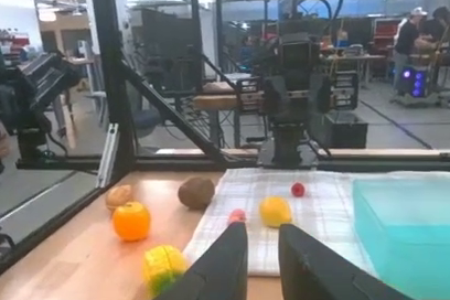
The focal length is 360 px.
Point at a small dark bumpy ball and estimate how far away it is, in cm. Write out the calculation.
Position in the image: (196, 191)
Edges: (178, 193), (214, 193)
Size in the image = 214 - 178 = 36 px
Physical size ≈ 6.0 cm
Distance = focal length * physical size / size in the image = 360 * 6.0 / 36 = 60.0 cm
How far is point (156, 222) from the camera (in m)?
0.558
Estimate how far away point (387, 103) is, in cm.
511.8
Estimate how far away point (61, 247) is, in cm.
49.7
